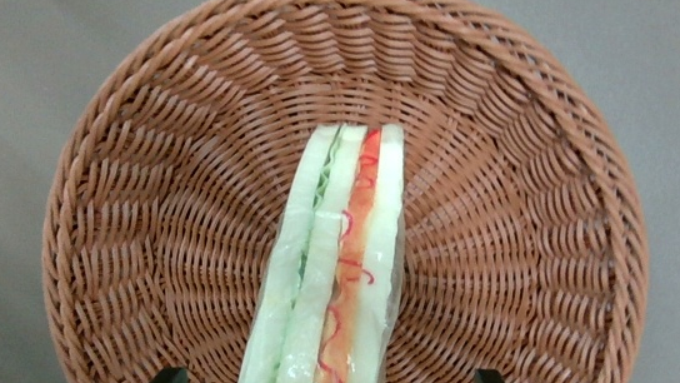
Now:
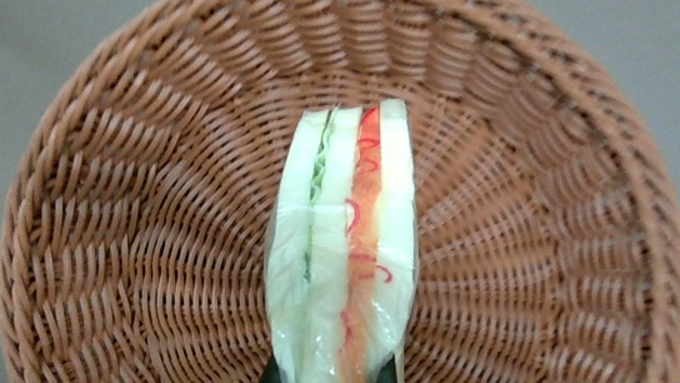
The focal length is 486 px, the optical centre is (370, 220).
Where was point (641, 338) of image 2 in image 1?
[597, 351]
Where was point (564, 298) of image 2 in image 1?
[538, 306]
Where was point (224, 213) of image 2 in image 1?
[248, 189]
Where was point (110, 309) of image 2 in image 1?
[136, 260]
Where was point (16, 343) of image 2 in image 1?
[56, 280]
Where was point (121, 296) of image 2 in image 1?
[147, 249]
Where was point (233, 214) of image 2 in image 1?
[255, 192]
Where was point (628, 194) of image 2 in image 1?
[605, 226]
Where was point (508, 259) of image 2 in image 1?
[494, 265]
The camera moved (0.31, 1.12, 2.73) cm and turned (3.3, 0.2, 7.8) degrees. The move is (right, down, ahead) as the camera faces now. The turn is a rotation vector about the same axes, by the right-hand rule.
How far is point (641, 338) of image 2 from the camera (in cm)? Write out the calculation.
Same point in image 1: (597, 351)
Lens distortion: small
Without the rotation = (597, 351) rotated by (-3.3, -0.2, -7.8) degrees = (616, 349)
Disparity in x = 616 - 641 = -25 px
Pixels from centre = 616 - 370 = 246 px
Depth = (focal length * move right - pixels from centre * move ahead) / disparity = (486 * 0.31 - 246 * 2.73) / (-25) = (150.66 - 671.58) / (-25) = -520.92 / (-25) = 20.8 cm
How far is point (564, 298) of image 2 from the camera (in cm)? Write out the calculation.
Same point in image 1: (538, 306)
Lens distortion: small
Without the rotation = (538, 306) rotated by (-3.3, -0.2, -7.8) degrees = (550, 311)
Disparity in x = 550 - 564 = -14 px
Pixels from centre = 550 - 370 = 180 px
Depth = (focal length * move right - pixels from centre * move ahead) / disparity = (486 * 0.31 - 180 * 2.73) / (-14) = (150.66 - 491.4) / (-14) = -340.74 / (-14) = 24.3 cm
